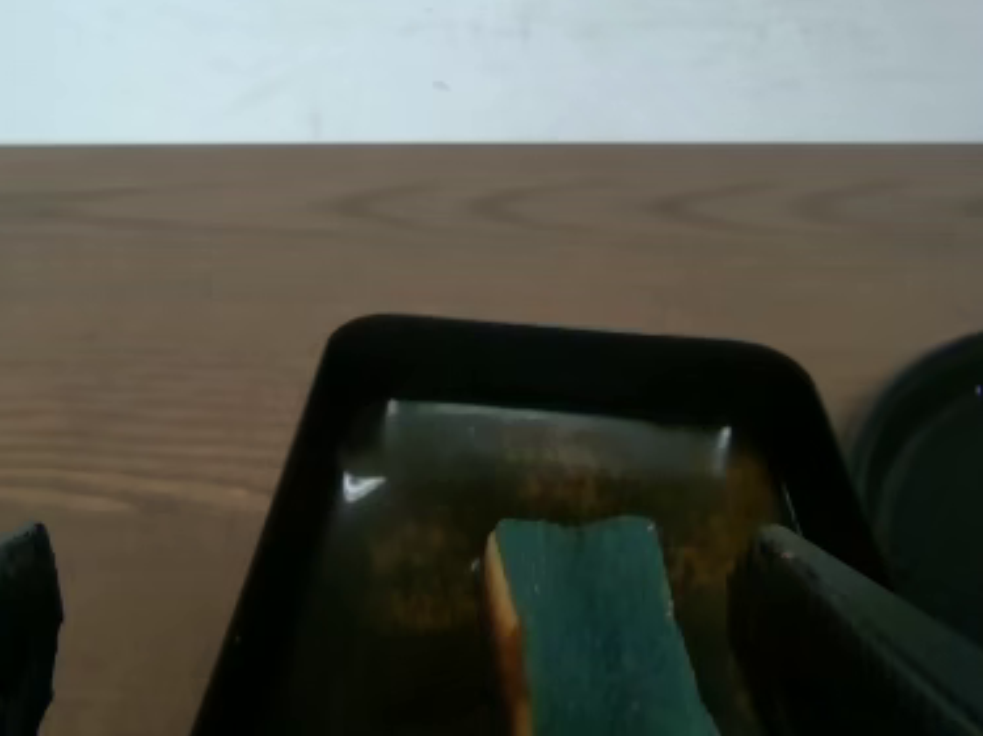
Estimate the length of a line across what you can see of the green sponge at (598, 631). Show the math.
True span ≈ 5.3 cm
Endpoints: (492, 636), (675, 628)
Span in pixels = √((675 − 492)² + (636 − 628)²) = 183 px
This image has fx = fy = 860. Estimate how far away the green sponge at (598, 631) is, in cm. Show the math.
Depth = focal length × true span / span in pixels = 860 × 5.3 / 183 = 24.9 cm
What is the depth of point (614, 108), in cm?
58.8
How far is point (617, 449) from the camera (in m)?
0.343
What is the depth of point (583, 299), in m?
0.438
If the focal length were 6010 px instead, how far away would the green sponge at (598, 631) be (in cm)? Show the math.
Depth = focal length × true span / span in pixels = 6010 × 5.3 / 183 = 174.1 cm
